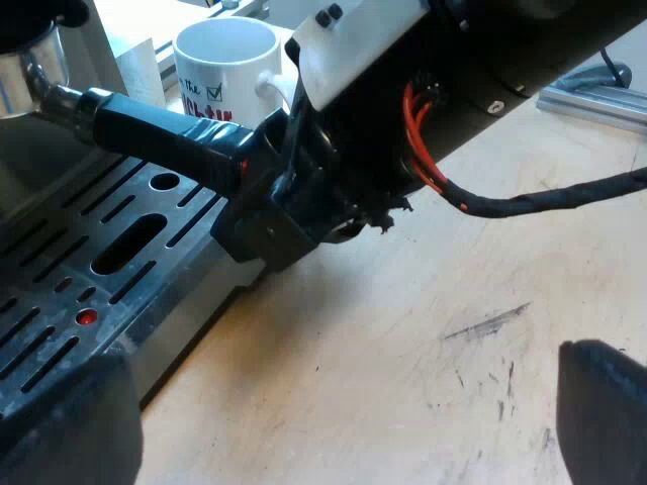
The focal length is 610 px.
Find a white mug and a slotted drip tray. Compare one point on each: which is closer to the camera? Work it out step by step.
White mug: pixel (220, 76), depth ~ 44.6 cm
Slotted drip tray: pixel (115, 267), depth ~ 35.3 cm
Comparison: 35.3 < 44.6
Closer: slotted drip tray
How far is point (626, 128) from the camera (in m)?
0.56
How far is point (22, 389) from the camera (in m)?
0.29
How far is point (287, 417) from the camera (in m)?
0.34
